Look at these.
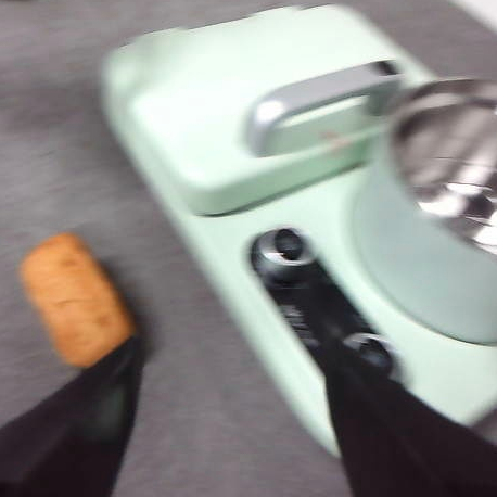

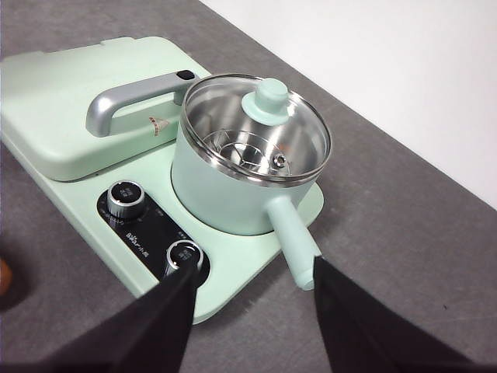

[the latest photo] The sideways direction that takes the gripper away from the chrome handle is right.
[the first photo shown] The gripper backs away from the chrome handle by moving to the left.
